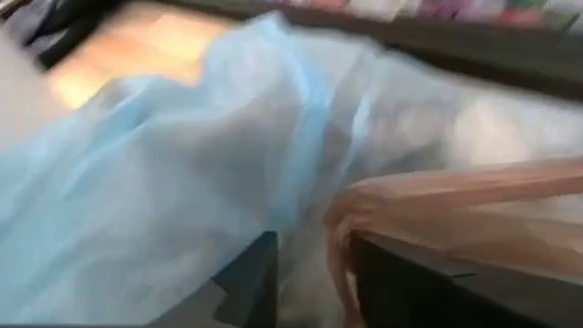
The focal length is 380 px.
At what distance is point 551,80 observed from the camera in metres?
0.215

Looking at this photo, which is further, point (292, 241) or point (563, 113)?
point (563, 113)

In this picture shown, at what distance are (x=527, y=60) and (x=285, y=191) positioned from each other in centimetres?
17.8

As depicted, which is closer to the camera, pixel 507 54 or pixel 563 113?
pixel 563 113

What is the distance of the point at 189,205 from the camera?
13.1 centimetres

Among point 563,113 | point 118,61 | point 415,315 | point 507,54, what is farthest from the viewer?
point 118,61

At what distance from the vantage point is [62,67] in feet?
1.331

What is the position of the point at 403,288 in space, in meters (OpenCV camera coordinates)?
(0.021, 0.024, 0.072)

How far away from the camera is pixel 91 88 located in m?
0.363

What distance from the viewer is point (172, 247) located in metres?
0.127

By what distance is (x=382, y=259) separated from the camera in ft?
0.272

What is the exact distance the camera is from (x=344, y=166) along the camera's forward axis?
147 millimetres

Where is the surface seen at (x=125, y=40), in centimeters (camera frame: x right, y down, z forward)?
(-17.9, -13.2, 40.5)

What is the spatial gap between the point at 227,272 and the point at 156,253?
0.198 feet

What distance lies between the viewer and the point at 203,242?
0.424 ft

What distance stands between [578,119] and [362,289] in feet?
0.588

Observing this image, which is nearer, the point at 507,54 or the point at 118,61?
the point at 507,54

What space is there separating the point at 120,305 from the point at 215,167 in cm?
5.6

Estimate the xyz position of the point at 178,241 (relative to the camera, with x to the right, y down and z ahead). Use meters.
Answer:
(-0.039, 0.027, 0.128)

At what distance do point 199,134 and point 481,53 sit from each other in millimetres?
189

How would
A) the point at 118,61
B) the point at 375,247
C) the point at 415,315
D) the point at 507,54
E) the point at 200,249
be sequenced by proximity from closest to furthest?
1. the point at 415,315
2. the point at 375,247
3. the point at 200,249
4. the point at 507,54
5. the point at 118,61

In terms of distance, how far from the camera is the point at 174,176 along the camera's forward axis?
0.133 meters
